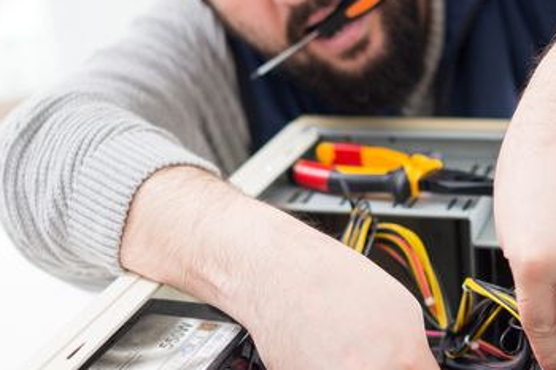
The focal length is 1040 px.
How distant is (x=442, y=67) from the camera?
1179 millimetres

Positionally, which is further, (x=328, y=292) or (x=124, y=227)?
(x=124, y=227)

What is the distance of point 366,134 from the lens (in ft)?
3.04

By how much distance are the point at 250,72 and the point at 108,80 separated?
0.21m

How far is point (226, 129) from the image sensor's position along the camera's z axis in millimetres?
1150

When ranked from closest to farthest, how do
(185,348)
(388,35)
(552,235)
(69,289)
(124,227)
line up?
(552,235)
(185,348)
(124,227)
(388,35)
(69,289)

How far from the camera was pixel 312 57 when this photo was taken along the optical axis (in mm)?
1099

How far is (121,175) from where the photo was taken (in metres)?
0.80

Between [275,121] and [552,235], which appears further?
[275,121]

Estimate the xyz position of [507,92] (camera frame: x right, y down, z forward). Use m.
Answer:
(0.25, -0.10, 1.13)

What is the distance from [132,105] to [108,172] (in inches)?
8.1

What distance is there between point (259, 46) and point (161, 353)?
0.53m

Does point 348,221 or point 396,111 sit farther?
point 396,111

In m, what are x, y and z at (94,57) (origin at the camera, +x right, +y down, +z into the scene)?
(-0.19, -0.13, 1.08)

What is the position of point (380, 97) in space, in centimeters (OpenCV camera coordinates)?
(11, -10, 116)

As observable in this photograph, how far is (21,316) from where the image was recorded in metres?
1.91

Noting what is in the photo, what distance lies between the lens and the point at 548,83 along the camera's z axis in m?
0.64

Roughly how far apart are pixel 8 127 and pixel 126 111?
10 cm

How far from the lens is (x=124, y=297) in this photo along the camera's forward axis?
0.71m

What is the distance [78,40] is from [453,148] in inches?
61.0

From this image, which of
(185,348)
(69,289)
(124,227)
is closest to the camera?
(185,348)

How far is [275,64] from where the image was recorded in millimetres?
1029

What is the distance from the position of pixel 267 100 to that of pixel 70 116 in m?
0.32
